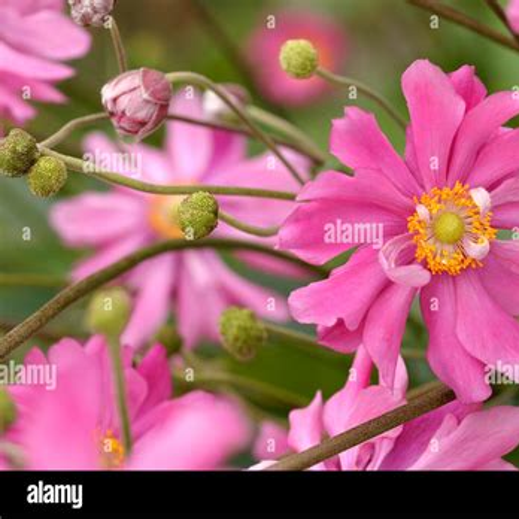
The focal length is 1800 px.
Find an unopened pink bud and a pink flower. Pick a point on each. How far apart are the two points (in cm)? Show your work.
Unopened pink bud: at (137, 102), depth ≈ 38.4 cm
Pink flower: at (443, 231), depth ≈ 39.4 cm
Offset across the image ≈ 7.1 cm
Depth offset = 39.4 - 38.4 = 1.0 cm
Distance = √(offset across the image² + depth offset²) = √(7.1² + 1.0²) = 7.2 cm
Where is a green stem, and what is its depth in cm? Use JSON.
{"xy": [160, 190], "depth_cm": 38.2}
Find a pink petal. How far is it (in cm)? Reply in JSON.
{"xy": [431, 118], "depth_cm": 38.5}
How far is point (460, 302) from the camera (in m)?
0.395
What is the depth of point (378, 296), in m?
0.394
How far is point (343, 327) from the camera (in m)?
0.389
